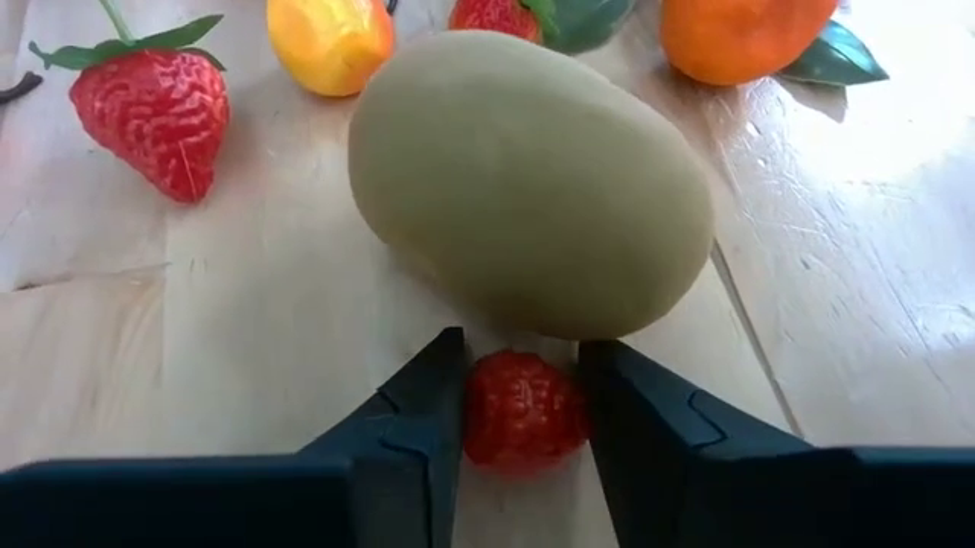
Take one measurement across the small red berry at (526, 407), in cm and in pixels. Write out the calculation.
Physical size ≈ 2.2 cm
Opposite edges: (526, 353), (526, 477)
Size in the image = 477 - 353 = 124 px
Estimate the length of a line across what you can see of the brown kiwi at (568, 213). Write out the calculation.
Physical size ≈ 6.3 cm
Opposite edges: (371, 82), (686, 292)
Size in the image = sqrt((686 - 371)^2 + (292 - 82)^2) = 379 px
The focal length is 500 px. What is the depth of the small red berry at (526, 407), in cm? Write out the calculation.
Depth = focal length * physical size / size in the image = 500 * 2.2 / 124 = 8.9 cm
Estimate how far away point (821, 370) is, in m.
0.104
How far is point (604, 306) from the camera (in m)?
0.081
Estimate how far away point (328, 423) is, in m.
0.095
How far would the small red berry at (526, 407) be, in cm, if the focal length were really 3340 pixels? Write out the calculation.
Depth = focal length * physical size / size in the image = 3340 * 2.2 / 124 = 59.3 cm
